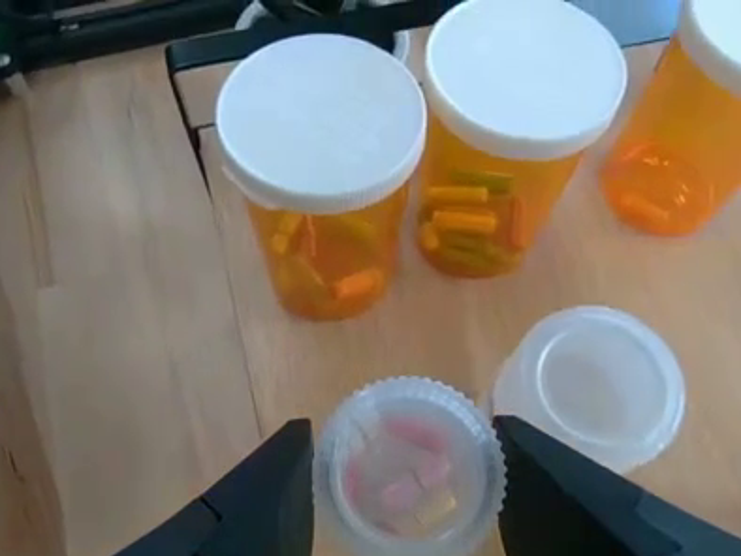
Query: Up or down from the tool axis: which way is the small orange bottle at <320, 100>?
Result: Up.
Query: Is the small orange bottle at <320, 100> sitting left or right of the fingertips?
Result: Left.
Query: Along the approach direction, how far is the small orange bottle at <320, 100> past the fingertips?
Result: 0.044 metres.
